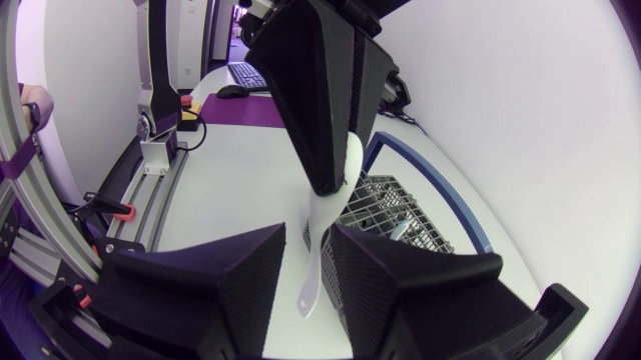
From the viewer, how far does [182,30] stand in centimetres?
201.7

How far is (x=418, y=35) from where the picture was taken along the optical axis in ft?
3.023

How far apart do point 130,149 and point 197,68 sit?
1.380 meters

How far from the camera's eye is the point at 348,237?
7.6 cm

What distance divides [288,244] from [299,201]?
0.347ft

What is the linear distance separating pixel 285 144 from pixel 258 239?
53.9cm

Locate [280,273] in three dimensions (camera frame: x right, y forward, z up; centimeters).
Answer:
(-4.6, 31.6, -15.9)

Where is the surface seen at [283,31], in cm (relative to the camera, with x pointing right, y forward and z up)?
(-1.2, 9.0, 6.3)

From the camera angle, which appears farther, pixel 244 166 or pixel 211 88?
pixel 211 88

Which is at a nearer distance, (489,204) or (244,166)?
(244,166)

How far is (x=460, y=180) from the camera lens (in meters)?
0.671

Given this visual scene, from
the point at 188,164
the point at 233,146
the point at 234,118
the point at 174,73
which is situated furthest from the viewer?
the point at 174,73

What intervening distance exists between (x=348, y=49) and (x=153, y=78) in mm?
361

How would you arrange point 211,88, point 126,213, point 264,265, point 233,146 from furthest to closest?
point 211,88
point 233,146
point 126,213
point 264,265

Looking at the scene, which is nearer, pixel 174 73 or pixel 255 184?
pixel 255 184

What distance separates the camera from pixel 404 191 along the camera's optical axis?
33.7cm

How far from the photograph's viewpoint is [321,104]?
7.8 centimetres

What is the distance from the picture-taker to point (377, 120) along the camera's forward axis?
899mm

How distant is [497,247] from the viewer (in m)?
0.437

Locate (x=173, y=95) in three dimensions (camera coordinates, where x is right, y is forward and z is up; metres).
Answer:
(-0.249, 0.344, 0.132)

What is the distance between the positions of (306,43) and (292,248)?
329 millimetres

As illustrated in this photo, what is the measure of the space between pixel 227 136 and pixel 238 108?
0.606ft

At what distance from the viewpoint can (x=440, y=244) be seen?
0.888 ft
